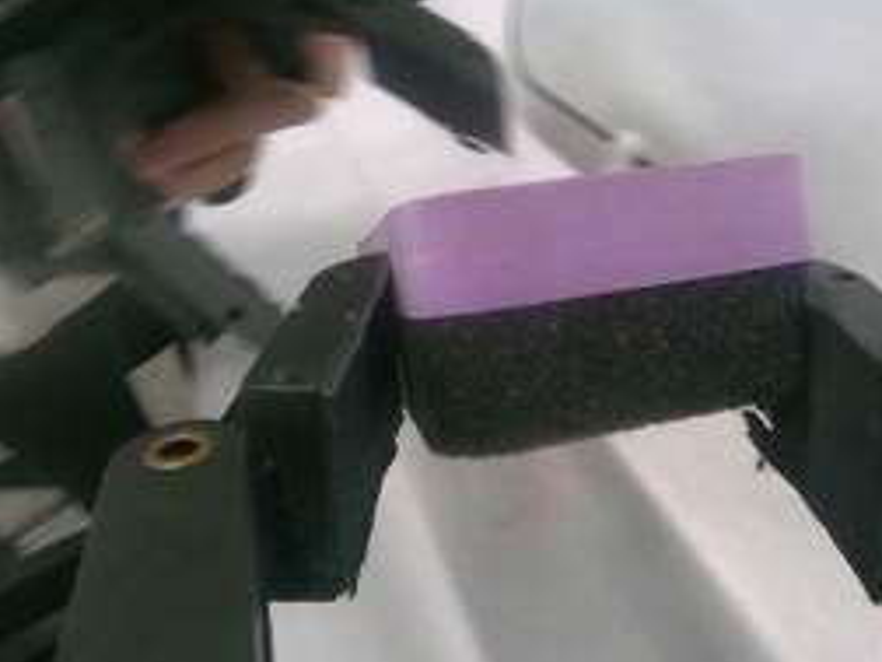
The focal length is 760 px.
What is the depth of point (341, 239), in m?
0.355
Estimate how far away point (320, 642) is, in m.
0.213
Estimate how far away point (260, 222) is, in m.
0.398
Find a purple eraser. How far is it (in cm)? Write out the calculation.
Pixel: (589, 236)
Endpoints: (392, 263), (804, 204)
Apparent size = √((804 - 392)² + (263 - 204)²) = 416 px
Actual size ≈ 4.7 cm
Depth = focal length · actual size / apparent size = 760 · 4.7 / 416 = 8.6 cm
